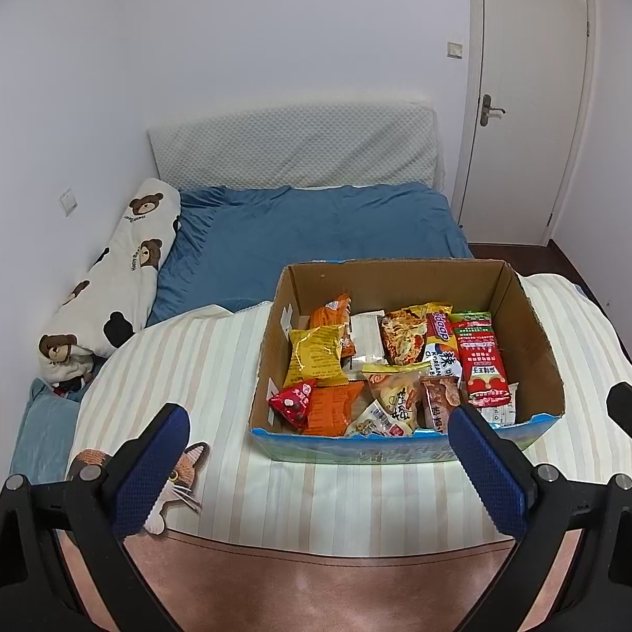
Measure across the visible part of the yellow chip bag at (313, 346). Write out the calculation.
Physical size ≈ 6.5 cm
Edges: (313, 328), (315, 378)
Apparent size = √((315 − 313)² + (378 − 328)²) = 50 px
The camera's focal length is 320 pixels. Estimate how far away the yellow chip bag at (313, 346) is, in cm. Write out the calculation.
Depth = focal length × physical size ÷ apparent size = 320 × 6.5 ÷ 50 = 41.6 cm
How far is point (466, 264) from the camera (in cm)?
41.5
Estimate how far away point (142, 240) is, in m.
1.102
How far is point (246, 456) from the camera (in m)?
0.367
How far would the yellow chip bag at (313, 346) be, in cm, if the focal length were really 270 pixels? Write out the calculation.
Depth = focal length × physical size ÷ apparent size = 270 × 6.5 ÷ 50 = 35.1 cm
